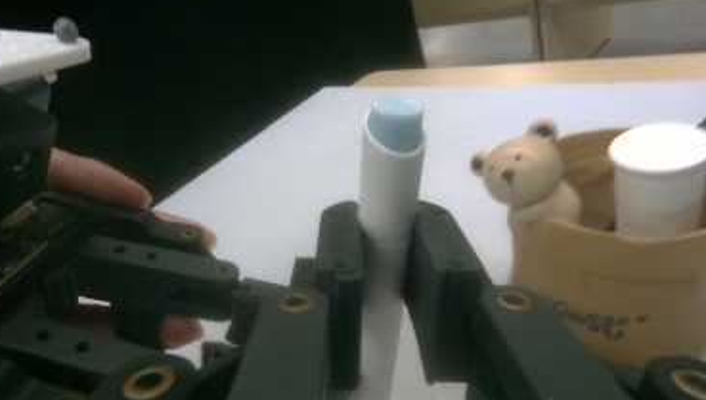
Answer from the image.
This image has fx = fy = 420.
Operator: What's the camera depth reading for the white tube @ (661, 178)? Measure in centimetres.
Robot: around 12.6 cm
